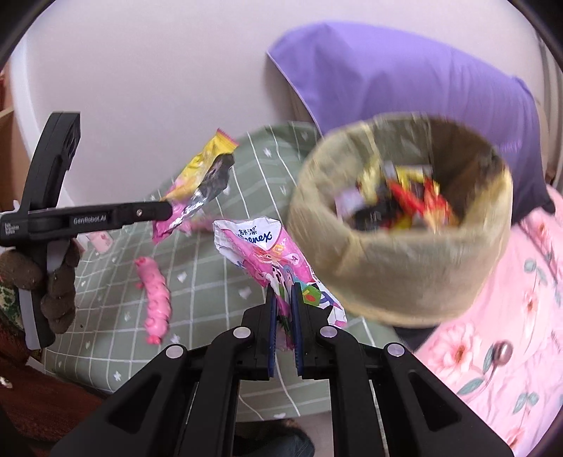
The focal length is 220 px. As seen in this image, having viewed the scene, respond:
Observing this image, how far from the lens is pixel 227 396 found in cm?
4.5

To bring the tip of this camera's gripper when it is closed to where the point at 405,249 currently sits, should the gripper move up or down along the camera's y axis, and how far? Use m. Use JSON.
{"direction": "up", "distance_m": 0.028}

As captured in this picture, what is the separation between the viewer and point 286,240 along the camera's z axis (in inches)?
6.44

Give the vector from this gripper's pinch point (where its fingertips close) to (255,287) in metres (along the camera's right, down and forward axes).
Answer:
(-0.033, 0.026, 0.131)

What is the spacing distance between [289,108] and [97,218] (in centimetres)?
39.7

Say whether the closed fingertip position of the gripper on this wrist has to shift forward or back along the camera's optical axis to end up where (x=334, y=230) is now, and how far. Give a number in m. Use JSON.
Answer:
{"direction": "forward", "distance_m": 0.036}

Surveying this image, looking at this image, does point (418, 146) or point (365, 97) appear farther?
point (365, 97)

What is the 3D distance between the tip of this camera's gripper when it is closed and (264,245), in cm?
4.1

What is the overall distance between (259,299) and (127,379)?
213 mm

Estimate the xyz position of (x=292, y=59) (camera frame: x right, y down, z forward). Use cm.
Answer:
(1.9, -30.5, 28.2)

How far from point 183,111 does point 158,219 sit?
29.4 cm

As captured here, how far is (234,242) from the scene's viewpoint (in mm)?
144

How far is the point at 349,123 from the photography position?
296 millimetres

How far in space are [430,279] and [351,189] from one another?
6.38 inches

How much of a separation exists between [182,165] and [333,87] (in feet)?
1.111

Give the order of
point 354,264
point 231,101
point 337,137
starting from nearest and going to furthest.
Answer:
point 354,264, point 337,137, point 231,101

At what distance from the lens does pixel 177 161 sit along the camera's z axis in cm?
41.1

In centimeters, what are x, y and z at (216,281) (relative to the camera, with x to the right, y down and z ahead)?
(-8.7, 6.0, 27.8)

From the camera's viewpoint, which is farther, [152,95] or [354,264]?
[152,95]

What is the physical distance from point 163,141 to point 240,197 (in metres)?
0.224

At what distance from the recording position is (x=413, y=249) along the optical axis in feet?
0.411

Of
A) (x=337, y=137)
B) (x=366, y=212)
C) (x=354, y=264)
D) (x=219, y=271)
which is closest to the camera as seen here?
(x=354, y=264)

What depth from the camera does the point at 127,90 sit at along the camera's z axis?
0.276 m

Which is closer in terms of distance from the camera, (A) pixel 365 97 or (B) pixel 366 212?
(B) pixel 366 212

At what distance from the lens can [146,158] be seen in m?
0.385

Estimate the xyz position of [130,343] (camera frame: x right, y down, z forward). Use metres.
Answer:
(-0.207, 0.147, 0.219)

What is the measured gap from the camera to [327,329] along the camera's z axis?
76 mm
